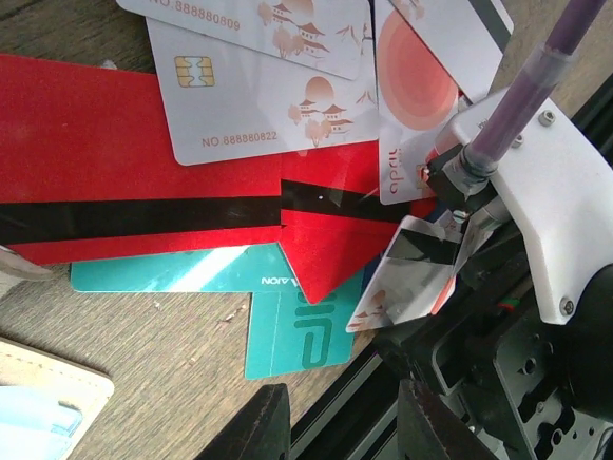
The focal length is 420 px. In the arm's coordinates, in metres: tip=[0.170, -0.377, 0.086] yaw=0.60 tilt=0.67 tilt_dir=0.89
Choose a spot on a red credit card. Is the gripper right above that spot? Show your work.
Red credit card: pixel (95, 187)
Spot straight below the gripper: (217, 307)
Error right in the picture ≈ -0.035 m
Error up in the picture ≈ 0.047 m
Picture right, in the arm's axes = (cos(yaw), sin(yaw)) = (cos(0.60), sin(0.60)) = (0.825, 0.565)
Picture up, in the arm's axes = (-sin(yaw), cos(yaw)) = (-0.565, 0.825)
Move = error right · picture right + error up · picture up = -0.035 · (0.825, 0.565) + 0.047 · (-0.565, 0.825) = (-0.055, 0.019) m
Target = tip + move = (0.170, -0.377) + (-0.055, 0.019) = (0.115, -0.358) m
Distance to move = √((-0.055)² + 0.019²) = 0.058 m
Lined up (within 0.02 m)? 0.058 ≥ 0.02, so no
